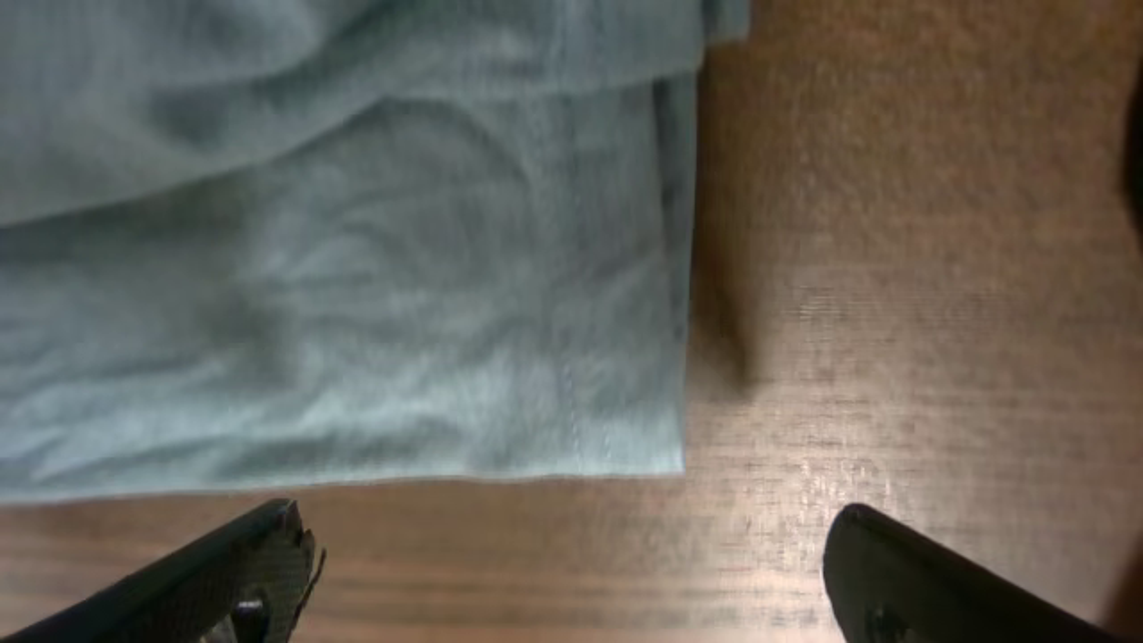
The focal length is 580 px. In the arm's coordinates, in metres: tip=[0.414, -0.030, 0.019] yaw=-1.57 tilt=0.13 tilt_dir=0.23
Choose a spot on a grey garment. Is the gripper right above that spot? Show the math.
Grey garment: at (347, 197)
Going straight down, the gripper lands at: (570, 446)
Gap right in the picture ≈ -0.042 m
Gap up in the picture ≈ 0.052 m
Picture right, in the arm's axes = (cos(yaw), sin(yaw)) = (cos(-1.57), sin(-1.57)) = (0.001, -1.000)
Picture up, in the arm's axes = (-sin(yaw), cos(yaw)) = (1.000, 0.001)
Move = gap right · picture right + gap up · picture up = -0.042 · (0.001, -1.000) + 0.052 · (1.000, 0.001) = (0.052, 0.042) m
Target = tip + move = (0.414, -0.030) + (0.052, 0.042) = (0.466, 0.012) m
Length of the move = √(0.052² + 0.042²) = 0.067 m
Lined up (within 0.02 m)? 0.067 ≥ 0.02, so no
